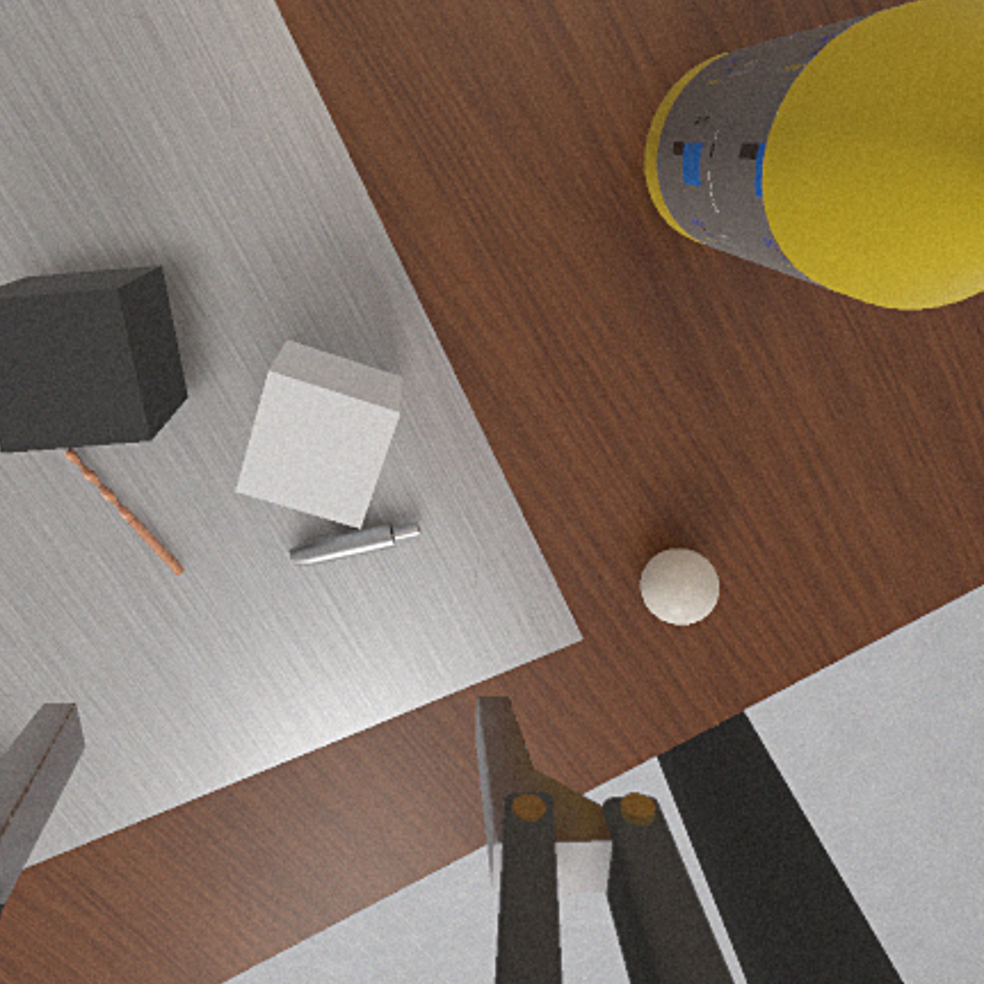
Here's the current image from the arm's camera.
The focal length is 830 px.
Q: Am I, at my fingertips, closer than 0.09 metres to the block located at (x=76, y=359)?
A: No
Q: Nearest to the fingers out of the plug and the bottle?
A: The closer one is the bottle.
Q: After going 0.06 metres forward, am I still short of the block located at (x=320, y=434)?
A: Yes
